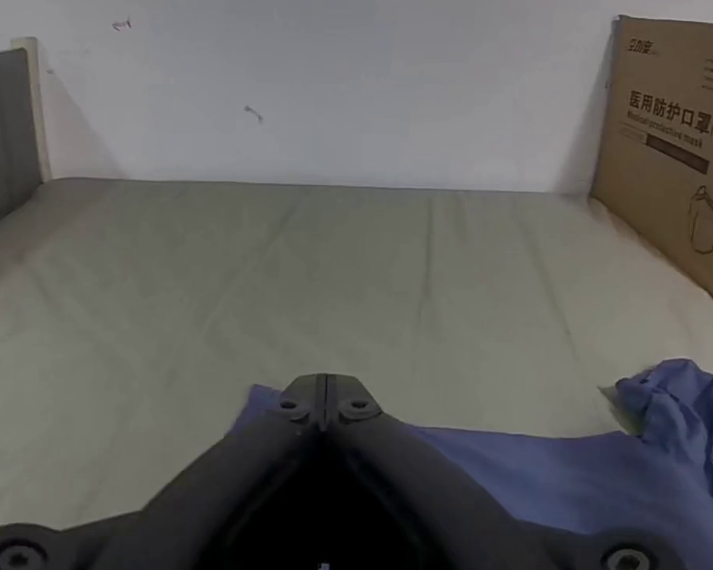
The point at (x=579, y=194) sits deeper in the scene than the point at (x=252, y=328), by 54 centimeters.
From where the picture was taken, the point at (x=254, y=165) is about 105 centimeters away.
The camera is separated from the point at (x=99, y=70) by 88 centimeters.
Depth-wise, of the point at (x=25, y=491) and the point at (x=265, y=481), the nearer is the point at (x=265, y=481).
